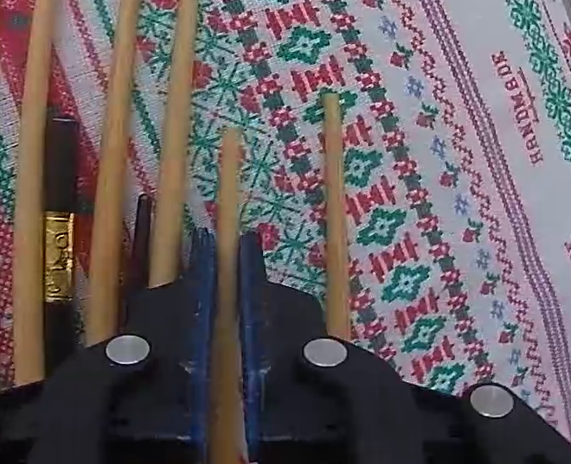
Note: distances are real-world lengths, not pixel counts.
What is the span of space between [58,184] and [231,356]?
0.056 meters

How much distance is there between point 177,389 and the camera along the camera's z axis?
0.077 m

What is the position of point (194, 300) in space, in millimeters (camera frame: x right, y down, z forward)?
(-16, 13, 96)

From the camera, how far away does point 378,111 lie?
0.144 m

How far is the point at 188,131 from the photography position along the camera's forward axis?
12.2 centimetres

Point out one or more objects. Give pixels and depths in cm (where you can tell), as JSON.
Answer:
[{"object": "bamboo chopsticks", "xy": [35, 107], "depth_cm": 10.6}, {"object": "gold band", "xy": [58, 255]}]

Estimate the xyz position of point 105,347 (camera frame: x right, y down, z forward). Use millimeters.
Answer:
(-28, 20, 82)

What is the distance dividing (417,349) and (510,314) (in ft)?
0.125

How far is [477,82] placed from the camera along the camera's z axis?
6.24 inches

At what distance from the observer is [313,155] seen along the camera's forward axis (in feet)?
0.449

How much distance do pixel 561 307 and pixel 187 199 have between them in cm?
13.6

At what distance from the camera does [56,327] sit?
110mm

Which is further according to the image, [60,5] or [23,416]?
[60,5]

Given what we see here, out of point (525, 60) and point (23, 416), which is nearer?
point (23, 416)

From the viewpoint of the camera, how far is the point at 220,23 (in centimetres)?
12.6

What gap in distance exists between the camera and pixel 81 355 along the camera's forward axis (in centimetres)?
7.9

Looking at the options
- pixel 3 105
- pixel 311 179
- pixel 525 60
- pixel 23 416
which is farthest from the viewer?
pixel 525 60
